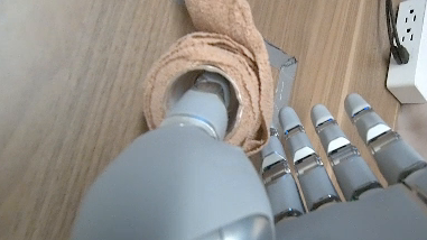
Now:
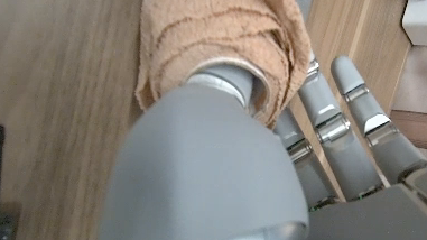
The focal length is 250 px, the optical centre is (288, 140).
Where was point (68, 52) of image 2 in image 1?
[66, 142]
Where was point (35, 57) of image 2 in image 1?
[34, 150]
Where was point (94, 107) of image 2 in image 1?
[85, 189]
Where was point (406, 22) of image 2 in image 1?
[390, 85]
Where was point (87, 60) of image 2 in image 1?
[82, 147]
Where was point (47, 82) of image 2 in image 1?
[43, 170]
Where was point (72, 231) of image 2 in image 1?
out of view
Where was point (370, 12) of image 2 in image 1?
[353, 80]
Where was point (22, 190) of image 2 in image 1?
out of view
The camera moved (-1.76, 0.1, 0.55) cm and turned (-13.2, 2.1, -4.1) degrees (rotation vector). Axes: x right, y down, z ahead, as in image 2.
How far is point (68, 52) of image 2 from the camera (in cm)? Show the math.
Same point in image 1: (66, 142)
Lens distortion: small, but non-square pixels can throw off triangulation
Depth ≈ 12.2 cm
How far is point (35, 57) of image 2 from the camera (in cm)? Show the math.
Same point in image 1: (34, 150)
Lens distortion: small, but non-square pixels can throw off triangulation
Depth ≈ 11.4 cm
